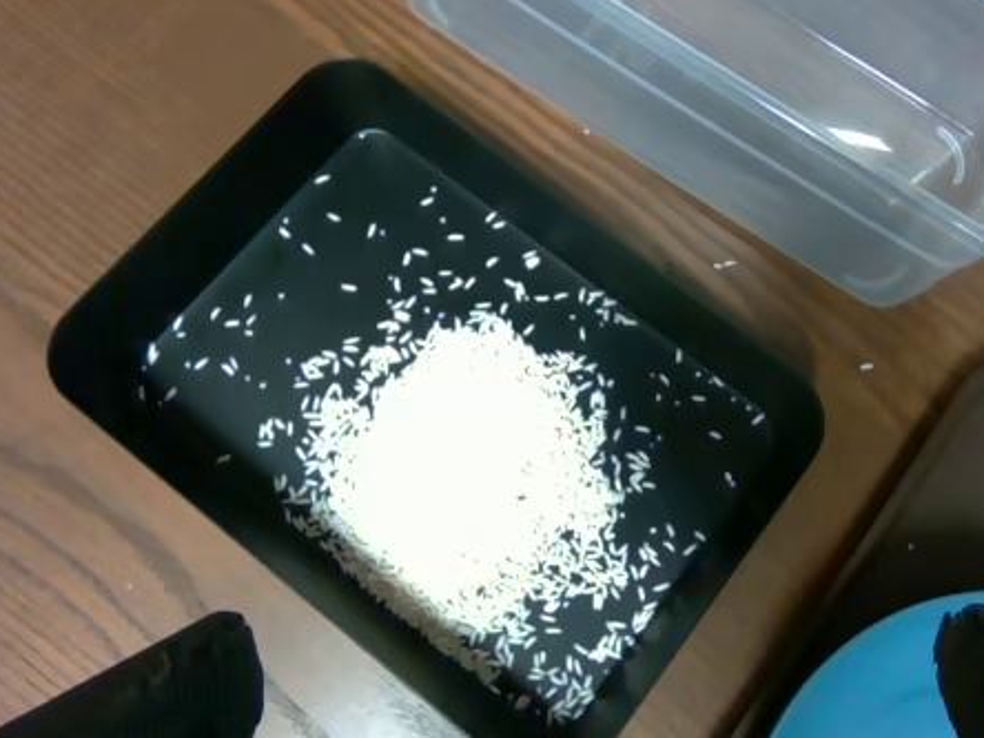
If we only count the gripper's forward direction, how far is the black tray at 351,127 from the fingertips? (in metres) Return JSON.
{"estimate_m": 0.291}
Do I correct left or right to get aligned with the black tray at 351,127? Return JSON.
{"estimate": "left"}
